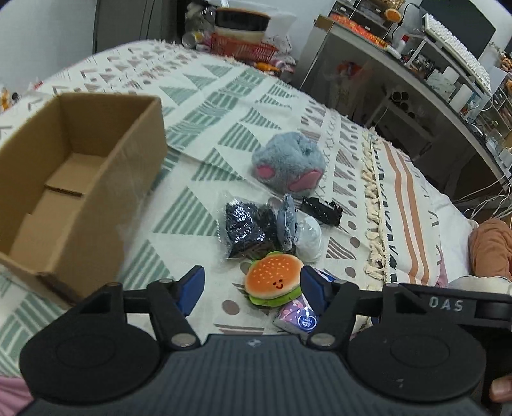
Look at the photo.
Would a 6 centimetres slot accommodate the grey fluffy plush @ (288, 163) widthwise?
No.
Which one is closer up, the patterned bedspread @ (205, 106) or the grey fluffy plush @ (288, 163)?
Going with the grey fluffy plush.
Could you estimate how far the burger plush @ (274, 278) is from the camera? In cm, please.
Its depth is about 20.6 centimetres.
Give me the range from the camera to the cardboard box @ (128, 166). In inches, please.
Somewhere near 6.5 inches.
